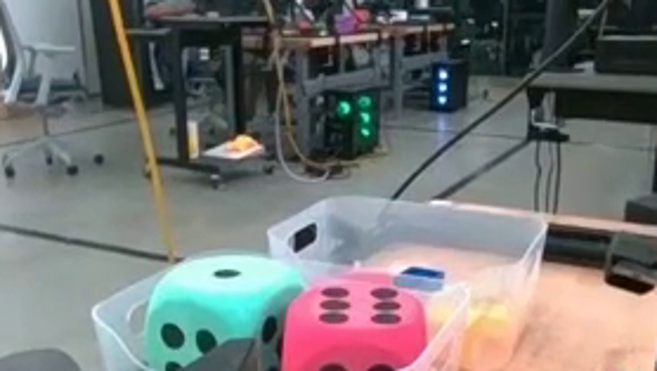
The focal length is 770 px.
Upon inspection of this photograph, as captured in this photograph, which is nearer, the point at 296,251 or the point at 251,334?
the point at 251,334

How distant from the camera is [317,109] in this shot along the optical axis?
16.179ft

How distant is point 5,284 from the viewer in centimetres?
301.7

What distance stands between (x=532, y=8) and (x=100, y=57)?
3.262 metres

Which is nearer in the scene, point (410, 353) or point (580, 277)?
point (410, 353)

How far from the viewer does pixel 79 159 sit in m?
5.050

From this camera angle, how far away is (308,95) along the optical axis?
4.827 m

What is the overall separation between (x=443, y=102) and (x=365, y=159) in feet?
3.376

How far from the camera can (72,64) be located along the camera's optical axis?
568.4cm

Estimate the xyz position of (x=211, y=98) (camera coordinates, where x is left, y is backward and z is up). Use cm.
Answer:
(73.6, -500.2, 55.2)

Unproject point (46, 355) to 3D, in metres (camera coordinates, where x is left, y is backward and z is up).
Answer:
(0.139, -0.384, -0.085)

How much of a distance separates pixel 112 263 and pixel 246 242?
1.901ft

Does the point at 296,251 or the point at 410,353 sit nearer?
the point at 410,353

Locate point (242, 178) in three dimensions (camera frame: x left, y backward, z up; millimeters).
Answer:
(494, -4548, 35)

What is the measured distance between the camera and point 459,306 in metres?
0.450

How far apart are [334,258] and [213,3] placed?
4072 millimetres

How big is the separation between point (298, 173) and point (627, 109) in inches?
142.39

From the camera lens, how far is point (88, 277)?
3053 millimetres

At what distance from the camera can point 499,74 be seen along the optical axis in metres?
5.691

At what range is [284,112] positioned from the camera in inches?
191.79

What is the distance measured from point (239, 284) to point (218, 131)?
4.590 m
